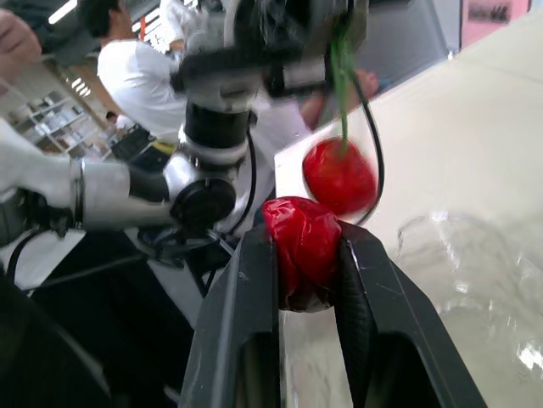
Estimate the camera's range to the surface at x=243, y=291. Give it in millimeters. ~63 mm
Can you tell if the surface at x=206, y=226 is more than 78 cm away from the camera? No
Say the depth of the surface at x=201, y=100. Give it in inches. ~10.6 in
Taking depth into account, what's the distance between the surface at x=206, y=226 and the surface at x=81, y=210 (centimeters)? ~11.4 cm
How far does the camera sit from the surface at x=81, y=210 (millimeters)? ~289 mm
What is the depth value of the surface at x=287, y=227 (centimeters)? ~8.1 cm
